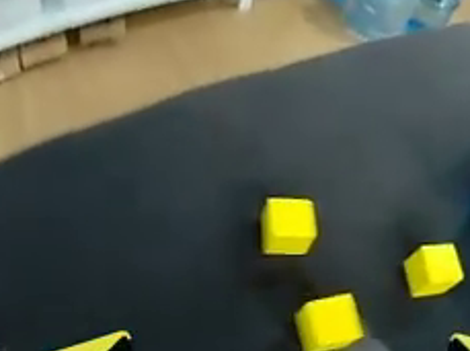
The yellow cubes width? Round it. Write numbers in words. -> four centimetres
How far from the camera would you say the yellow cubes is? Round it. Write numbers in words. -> twenty-six centimetres
